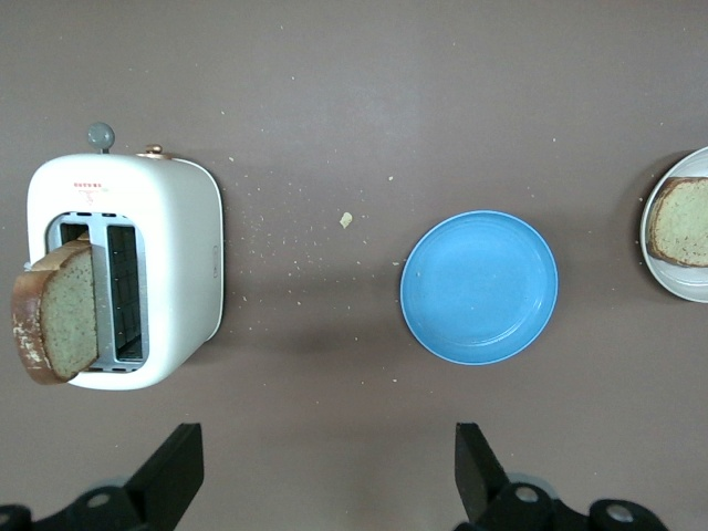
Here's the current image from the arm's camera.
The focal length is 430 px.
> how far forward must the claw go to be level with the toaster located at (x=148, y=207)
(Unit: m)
approx. 0.220 m
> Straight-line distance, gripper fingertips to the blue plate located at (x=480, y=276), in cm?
approx. 42.5 cm
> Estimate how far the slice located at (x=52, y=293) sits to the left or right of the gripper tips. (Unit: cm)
left 22.8 cm
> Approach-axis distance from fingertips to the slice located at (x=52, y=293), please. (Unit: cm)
approx. 16.9 cm
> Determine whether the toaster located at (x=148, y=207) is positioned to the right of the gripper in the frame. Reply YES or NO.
NO
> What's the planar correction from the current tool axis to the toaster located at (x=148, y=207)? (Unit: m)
left 0.173 m and up 0.099 m
